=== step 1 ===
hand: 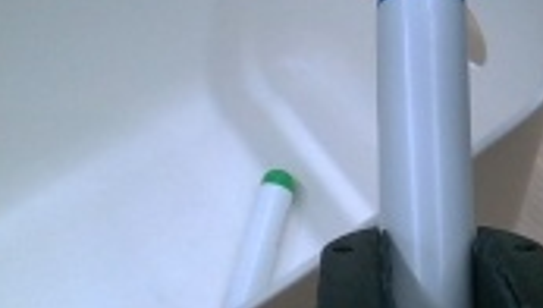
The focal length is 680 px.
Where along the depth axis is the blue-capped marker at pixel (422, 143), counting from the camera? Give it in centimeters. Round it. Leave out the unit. 10
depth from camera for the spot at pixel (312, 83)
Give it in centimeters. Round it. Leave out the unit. 32
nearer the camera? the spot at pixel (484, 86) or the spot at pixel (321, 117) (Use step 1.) spot at pixel (484, 86)
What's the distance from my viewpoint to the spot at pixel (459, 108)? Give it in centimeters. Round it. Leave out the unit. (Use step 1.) 10
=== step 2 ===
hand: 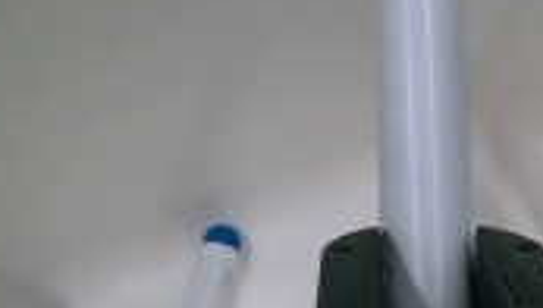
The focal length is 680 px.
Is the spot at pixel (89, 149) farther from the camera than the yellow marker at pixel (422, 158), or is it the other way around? spot at pixel (89, 149)
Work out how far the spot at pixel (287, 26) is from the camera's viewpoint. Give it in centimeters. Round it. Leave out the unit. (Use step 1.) 32
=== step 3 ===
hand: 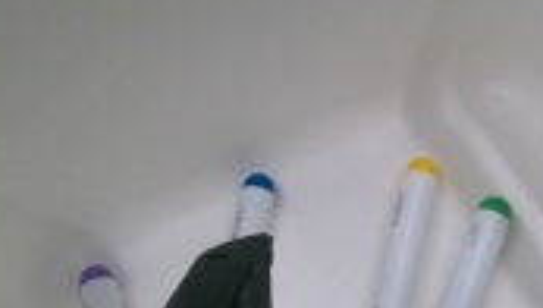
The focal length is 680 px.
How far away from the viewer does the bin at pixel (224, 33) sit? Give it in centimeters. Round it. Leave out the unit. 27
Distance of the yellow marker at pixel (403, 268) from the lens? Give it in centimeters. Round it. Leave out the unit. 27
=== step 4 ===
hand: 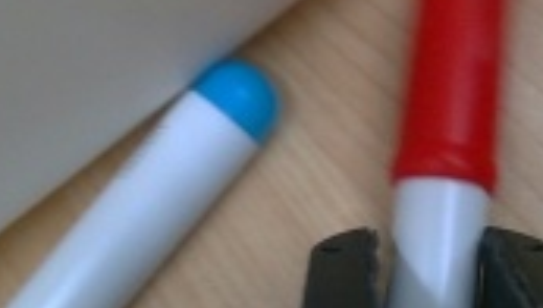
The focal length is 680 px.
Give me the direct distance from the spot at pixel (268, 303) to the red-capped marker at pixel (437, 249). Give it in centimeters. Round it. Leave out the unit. 4
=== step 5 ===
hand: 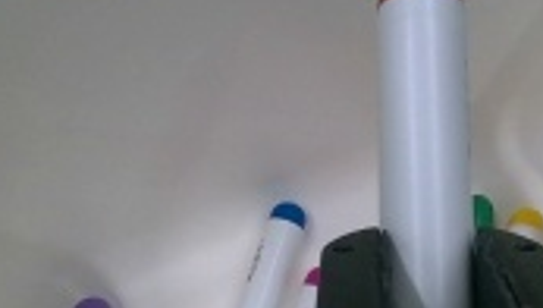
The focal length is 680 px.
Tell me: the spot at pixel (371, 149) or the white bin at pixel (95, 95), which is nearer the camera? white bin at pixel (95, 95)
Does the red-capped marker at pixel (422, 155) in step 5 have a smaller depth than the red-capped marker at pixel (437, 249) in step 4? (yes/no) no
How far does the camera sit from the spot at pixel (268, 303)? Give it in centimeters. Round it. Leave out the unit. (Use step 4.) 12
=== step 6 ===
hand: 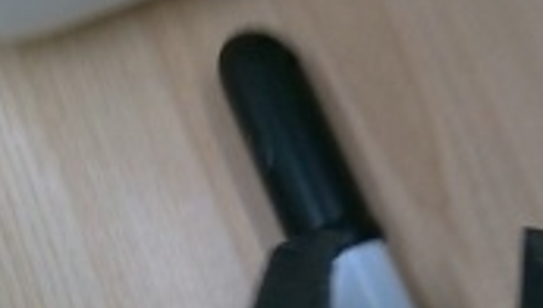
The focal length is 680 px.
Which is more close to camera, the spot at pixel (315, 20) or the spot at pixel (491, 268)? spot at pixel (491, 268)
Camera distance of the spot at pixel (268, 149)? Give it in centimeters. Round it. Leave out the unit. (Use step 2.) 24
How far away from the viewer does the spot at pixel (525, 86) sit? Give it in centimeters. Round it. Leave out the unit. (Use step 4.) 12
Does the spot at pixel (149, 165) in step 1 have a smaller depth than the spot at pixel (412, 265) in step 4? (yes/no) no
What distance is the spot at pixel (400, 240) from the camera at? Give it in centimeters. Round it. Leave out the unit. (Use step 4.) 9
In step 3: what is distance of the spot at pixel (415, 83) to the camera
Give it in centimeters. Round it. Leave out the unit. 31
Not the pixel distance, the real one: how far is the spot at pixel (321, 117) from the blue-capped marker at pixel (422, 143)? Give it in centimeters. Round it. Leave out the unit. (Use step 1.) 22
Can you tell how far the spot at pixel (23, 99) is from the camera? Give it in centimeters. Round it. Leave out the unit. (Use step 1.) 30
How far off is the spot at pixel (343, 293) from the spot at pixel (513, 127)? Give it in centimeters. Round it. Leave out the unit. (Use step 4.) 5
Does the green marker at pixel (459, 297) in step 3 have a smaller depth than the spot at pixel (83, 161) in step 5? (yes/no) no
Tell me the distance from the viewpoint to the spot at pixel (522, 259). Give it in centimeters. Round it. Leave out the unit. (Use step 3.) 27
